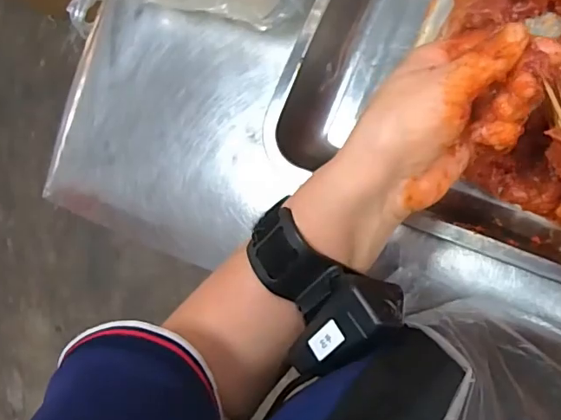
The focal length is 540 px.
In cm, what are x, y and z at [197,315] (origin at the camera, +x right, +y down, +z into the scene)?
(-4.9, 5.8, 30.2)

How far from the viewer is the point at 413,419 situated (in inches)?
7.35

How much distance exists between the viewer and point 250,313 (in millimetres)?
292

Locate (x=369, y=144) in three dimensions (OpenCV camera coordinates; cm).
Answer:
(4.3, -3.2, 25.6)

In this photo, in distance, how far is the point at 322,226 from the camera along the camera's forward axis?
10.72 inches

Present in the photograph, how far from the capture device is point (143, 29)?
50.2 cm

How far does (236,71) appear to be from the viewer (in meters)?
0.457

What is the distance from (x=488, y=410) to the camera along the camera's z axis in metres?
0.186

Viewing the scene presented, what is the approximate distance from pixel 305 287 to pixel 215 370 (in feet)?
0.242

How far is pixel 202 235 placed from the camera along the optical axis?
1.510 ft

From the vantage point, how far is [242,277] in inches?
11.74

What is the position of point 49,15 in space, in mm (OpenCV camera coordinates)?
(-792, -596, 1540)

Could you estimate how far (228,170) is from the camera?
451mm
